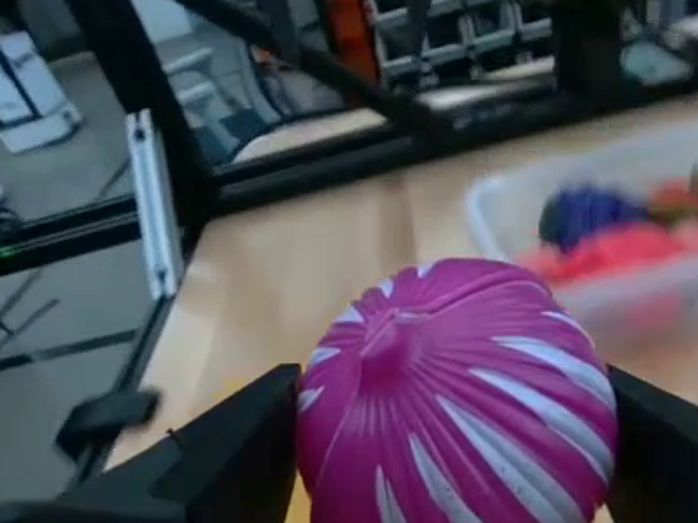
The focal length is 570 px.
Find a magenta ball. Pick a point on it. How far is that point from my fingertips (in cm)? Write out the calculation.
Where the fingertips would meet: pixel (440, 386), depth ≈ 10.9 cm
Magenta ball: pixel (454, 431), depth ≈ 7.7 cm
Forward = object depth − fingertip depth = 7.7 − 10.9 = -3.2 cm
Right of the fingertips ≈ -0.1 cm
Down from the fingertips ≈ 0.1 cm
Straight-line distance = √(forward² + right² + down²) = √((-3.2)² + (-0.1)² + 0.1²) = 3.2 cm
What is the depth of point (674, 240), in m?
0.269
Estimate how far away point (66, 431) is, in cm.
32.9
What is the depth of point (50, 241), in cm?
53.4
